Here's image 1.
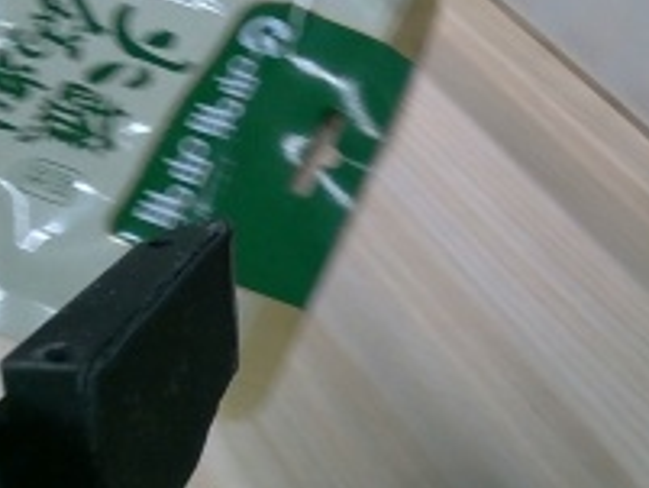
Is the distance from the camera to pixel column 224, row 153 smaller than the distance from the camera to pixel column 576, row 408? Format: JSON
{"estimate": false}
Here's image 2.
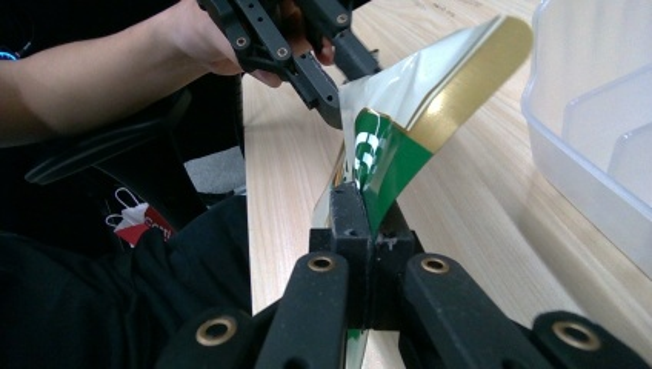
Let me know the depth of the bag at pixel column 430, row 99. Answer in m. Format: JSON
{"estimate_m": 0.068}
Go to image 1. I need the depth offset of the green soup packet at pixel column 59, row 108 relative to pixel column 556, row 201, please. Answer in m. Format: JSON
{"estimate_m": 0.024}
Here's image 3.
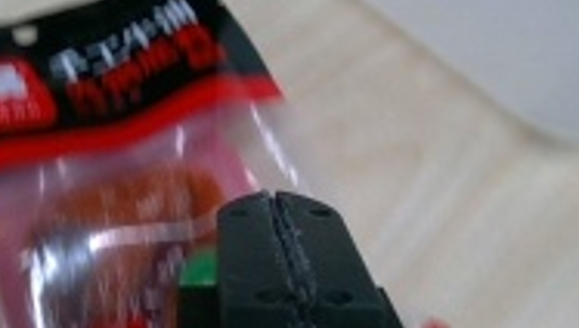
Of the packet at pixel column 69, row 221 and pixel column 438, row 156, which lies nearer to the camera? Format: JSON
{"estimate": "packet at pixel column 69, row 221"}
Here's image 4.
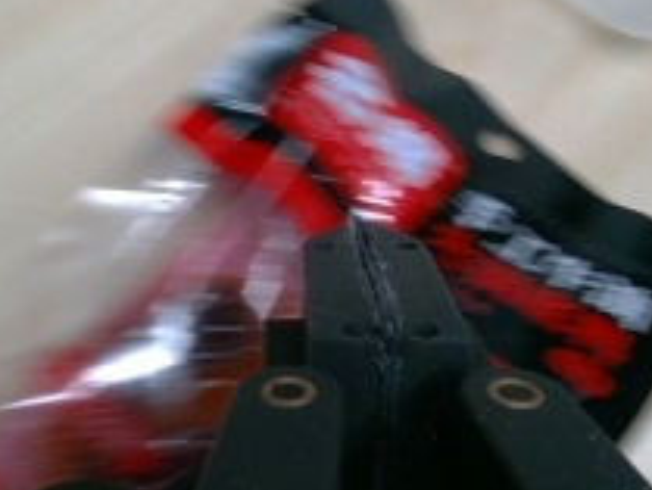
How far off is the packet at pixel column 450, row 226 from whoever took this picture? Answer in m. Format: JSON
{"estimate_m": 0.146}
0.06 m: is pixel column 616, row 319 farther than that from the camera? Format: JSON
{"estimate": true}
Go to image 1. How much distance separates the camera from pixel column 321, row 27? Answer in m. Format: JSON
{"estimate_m": 0.183}
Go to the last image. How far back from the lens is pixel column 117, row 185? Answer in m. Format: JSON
{"estimate_m": 0.156}
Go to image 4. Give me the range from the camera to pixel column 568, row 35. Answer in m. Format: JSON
{"estimate_m": 0.184}
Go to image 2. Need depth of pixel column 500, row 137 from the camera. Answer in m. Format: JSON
{"estimate_m": 0.227}
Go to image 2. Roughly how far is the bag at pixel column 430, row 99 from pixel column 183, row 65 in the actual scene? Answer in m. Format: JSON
{"estimate_m": 0.294}
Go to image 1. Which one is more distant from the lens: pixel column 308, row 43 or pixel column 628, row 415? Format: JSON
{"estimate": "pixel column 308, row 43"}
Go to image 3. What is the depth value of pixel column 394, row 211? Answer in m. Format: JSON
{"estimate_m": 0.189}
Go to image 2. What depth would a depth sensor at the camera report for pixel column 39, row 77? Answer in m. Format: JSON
{"estimate_m": 0.334}
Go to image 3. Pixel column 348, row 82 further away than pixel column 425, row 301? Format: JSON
{"estimate": true}
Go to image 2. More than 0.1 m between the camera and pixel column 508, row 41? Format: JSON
{"estimate": false}
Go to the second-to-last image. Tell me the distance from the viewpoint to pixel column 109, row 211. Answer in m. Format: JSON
{"estimate_m": 0.157}
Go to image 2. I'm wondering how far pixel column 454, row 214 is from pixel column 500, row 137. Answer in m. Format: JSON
{"estimate_m": 0.069}
